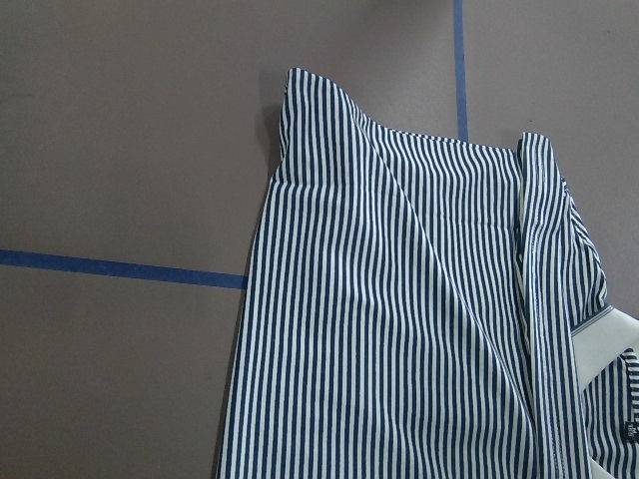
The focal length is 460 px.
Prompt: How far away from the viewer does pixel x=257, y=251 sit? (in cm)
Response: 33.9 cm.

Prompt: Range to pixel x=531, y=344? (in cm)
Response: 36.5 cm.

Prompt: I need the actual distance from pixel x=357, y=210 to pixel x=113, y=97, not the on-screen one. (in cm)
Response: 20.3 cm.

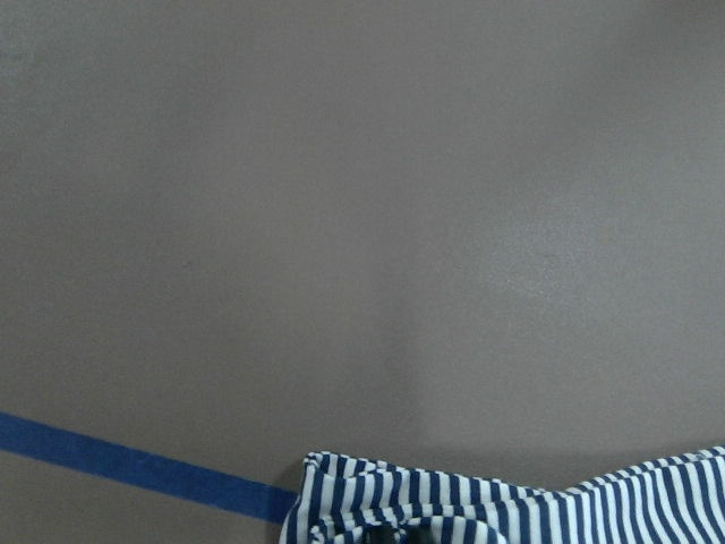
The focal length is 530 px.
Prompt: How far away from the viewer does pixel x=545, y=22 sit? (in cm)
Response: 24.2 cm.

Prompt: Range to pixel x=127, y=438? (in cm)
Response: 16.2 cm.

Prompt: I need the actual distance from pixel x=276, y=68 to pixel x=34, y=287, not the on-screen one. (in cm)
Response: 11.9 cm.

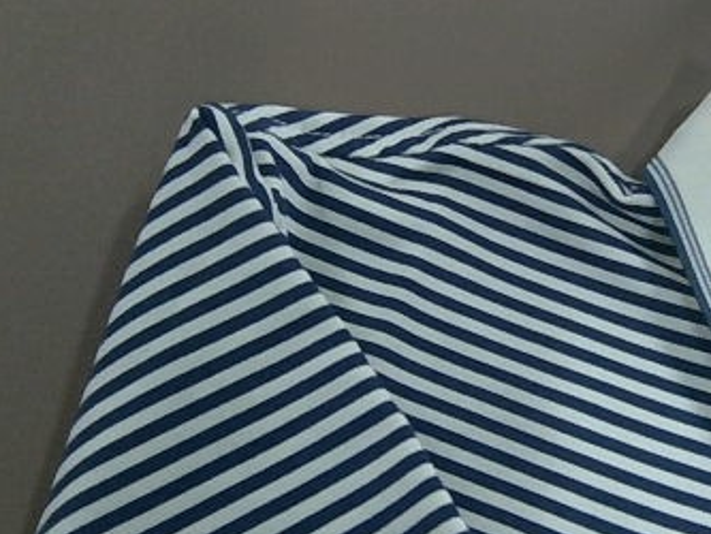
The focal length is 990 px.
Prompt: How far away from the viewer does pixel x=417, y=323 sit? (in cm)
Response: 23.5 cm.

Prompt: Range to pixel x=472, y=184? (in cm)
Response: 24.8 cm.

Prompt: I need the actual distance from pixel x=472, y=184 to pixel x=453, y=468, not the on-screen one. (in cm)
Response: 7.2 cm.

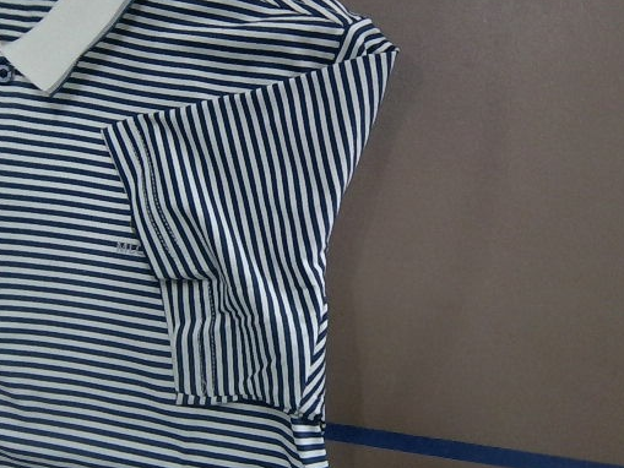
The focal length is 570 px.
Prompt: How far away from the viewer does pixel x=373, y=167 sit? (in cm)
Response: 30.8 cm.

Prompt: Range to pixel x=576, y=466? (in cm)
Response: 29.5 cm.

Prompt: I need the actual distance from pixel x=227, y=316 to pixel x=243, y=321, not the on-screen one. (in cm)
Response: 1.3 cm.

